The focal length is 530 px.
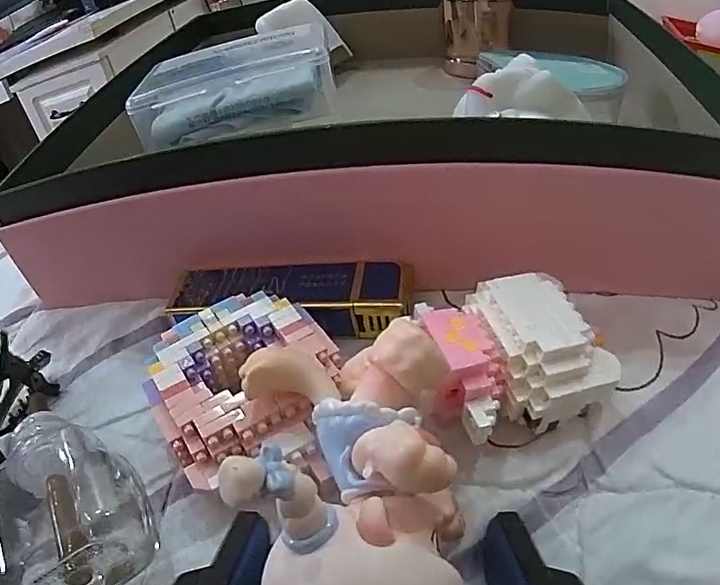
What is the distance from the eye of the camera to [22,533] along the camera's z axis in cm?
11.2

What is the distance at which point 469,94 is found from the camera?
0.591 ft

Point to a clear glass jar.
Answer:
(72, 527)

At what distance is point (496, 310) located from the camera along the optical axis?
5.16 inches

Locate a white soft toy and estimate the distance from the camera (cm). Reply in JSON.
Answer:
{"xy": [521, 87], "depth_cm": 17.0}

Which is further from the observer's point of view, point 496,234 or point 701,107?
point 701,107

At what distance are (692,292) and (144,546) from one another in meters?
0.18

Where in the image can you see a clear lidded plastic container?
[233, 90]

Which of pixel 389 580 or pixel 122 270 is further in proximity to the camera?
pixel 122 270

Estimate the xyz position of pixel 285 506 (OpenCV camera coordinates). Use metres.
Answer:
(-0.013, 0.035, 0.083)

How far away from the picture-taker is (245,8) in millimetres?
327

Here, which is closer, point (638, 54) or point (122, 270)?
point (122, 270)

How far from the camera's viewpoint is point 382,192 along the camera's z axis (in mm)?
151

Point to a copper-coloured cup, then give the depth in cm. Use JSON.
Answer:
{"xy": [472, 31], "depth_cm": 28.1}

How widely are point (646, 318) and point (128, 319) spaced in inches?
7.06

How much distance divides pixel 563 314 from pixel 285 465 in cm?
7.9

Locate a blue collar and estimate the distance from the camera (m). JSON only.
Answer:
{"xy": [310, 535], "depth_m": 0.084}

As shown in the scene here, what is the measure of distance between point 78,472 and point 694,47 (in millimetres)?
1225

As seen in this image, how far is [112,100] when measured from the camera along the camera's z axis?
0.25m

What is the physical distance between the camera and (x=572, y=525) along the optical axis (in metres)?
0.11

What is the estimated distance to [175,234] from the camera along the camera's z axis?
170mm

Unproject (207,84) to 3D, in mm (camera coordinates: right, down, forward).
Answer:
(-68, -96, 221)
